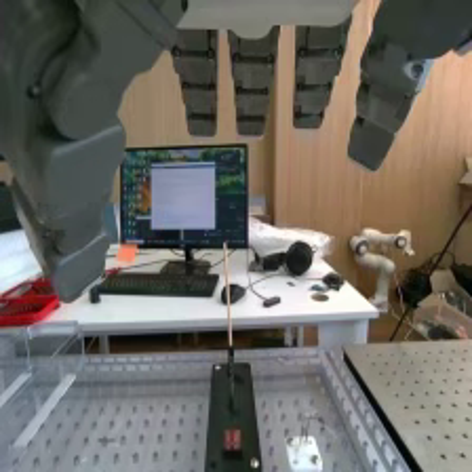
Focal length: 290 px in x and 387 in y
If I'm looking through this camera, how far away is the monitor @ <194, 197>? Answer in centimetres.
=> 121.2 centimetres from the camera.
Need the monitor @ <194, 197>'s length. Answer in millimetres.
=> close to 545 millimetres
